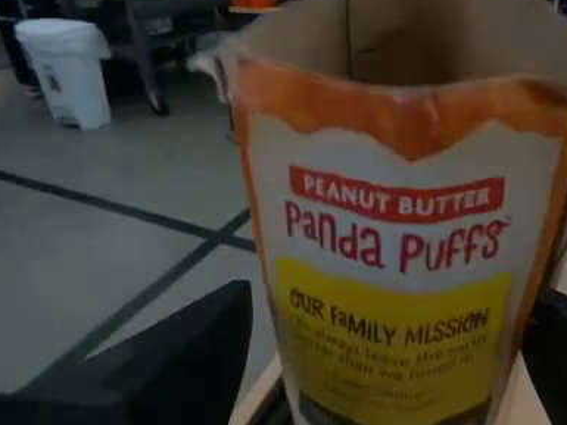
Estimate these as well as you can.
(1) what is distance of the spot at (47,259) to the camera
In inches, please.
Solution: 78.4
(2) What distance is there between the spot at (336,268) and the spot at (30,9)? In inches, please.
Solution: 154.7
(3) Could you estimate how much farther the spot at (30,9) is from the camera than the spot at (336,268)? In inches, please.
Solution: 130.2
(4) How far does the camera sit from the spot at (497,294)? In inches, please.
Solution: 2.9
